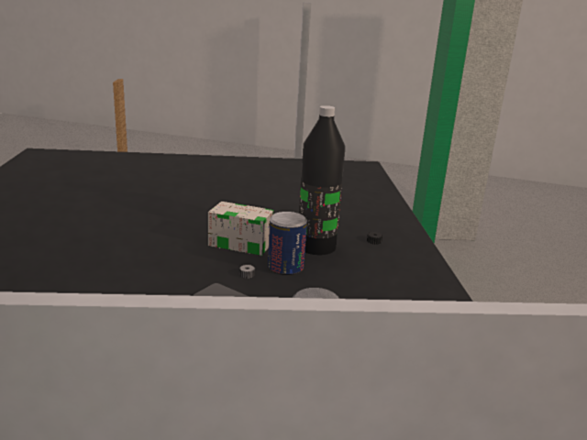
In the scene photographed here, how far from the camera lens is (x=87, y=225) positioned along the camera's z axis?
1.285 metres

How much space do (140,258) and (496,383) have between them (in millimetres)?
810

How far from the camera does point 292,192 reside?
1.563 metres

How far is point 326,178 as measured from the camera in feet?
3.739

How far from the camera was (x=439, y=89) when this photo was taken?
93.47 inches

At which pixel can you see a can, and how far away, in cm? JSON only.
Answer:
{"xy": [286, 243], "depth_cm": 108.3}

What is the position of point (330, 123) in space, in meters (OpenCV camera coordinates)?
(0.075, -0.195, 1.124)

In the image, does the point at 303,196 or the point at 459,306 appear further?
the point at 303,196

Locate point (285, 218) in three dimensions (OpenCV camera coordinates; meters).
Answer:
(-0.015, -0.003, 1.098)

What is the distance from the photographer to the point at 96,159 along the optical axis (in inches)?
68.67

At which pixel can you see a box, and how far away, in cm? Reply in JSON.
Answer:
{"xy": [239, 227], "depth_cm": 117.9}

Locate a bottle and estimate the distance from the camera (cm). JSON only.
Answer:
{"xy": [322, 183], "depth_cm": 114.4}

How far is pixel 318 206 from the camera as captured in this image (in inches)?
45.79

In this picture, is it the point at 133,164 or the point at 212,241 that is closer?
the point at 212,241

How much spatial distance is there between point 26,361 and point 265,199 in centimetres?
105.2

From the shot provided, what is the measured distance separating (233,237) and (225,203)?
8.8cm

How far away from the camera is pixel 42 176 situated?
5.166 feet

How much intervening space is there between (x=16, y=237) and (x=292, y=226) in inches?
23.99

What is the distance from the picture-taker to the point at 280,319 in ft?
1.563
